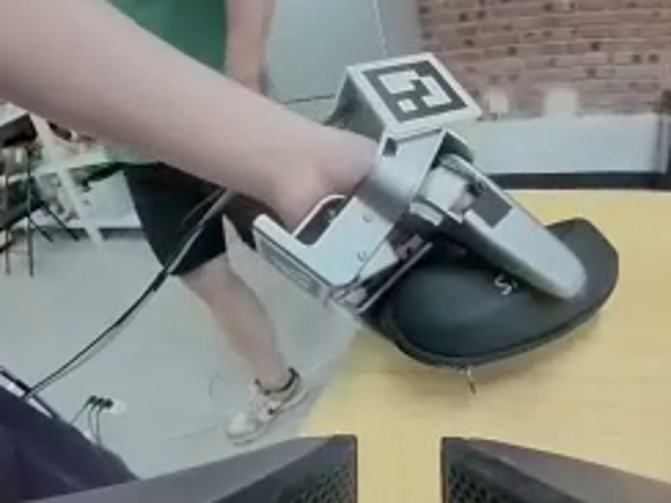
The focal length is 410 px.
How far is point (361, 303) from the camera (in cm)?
23.1
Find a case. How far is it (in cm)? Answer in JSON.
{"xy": [515, 306], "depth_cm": 21.7}
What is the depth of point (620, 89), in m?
1.630
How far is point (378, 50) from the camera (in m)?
1.307
